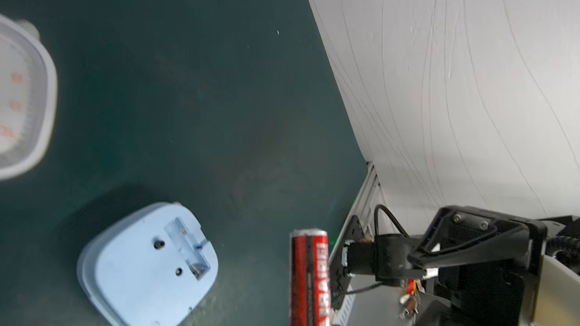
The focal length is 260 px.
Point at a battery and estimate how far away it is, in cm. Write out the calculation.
Position in the image: (308, 241)
Edge pixels: (290, 319), (330, 318)
Span in pixels = √((330 - 290)² + (319 - 318)²) = 40 px
Actual span ≈ 1.4 cm
Depth = focal length · actual span / span in pixels = 260 · 1.4 / 40 = 9.1 cm
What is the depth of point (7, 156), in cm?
14.8
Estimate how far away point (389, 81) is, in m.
0.620
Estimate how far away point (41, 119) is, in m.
0.158
